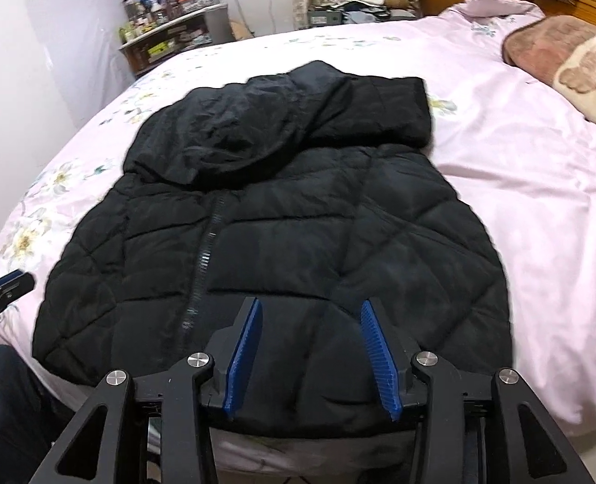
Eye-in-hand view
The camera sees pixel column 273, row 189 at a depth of 0.291m.
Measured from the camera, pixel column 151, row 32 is 1.332m away.
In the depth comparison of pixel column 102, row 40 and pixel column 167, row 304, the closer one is pixel column 167, row 304.
